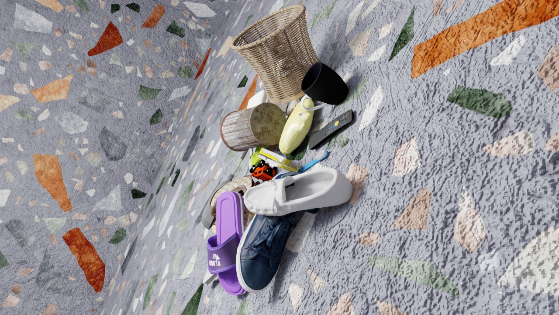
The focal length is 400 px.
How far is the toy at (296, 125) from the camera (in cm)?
110.2
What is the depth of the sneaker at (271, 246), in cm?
89.9
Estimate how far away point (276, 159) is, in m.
1.082
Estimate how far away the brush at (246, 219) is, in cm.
117.4
